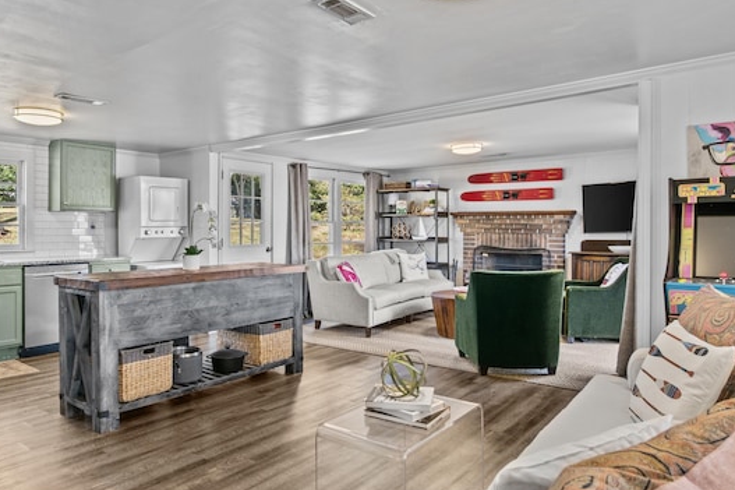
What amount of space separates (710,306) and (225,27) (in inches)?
106

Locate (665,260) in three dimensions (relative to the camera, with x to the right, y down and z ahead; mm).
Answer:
(1993, 103, 3792)

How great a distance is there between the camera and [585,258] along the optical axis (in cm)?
800

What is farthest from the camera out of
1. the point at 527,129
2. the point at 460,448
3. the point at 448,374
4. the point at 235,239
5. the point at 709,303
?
the point at 235,239

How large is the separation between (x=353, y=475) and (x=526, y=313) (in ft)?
7.65

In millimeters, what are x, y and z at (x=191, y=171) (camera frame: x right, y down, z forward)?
(-2317, -972, 7123)

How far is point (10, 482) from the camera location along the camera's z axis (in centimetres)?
268

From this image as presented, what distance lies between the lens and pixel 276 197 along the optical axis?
319 inches

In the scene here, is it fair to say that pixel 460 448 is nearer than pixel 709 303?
No

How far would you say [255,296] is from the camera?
4479 mm

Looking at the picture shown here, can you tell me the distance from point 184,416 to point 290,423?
75 cm

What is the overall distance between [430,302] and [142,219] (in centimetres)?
388

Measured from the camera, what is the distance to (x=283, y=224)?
8.20 metres

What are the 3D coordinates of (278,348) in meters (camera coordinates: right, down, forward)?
(-0.76, 0.88, 4.64)

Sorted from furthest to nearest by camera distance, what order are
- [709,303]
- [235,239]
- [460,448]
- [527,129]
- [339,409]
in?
[235,239]
[527,129]
[339,409]
[460,448]
[709,303]

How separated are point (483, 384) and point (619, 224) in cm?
432

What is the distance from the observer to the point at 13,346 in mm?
5416

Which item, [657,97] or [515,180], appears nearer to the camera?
[657,97]

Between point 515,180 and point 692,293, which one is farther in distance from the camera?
point 515,180

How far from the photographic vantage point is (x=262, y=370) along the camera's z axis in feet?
14.6

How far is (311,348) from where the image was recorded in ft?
19.2

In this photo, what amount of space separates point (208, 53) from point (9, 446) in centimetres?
265

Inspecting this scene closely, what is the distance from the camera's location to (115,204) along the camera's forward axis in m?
6.75
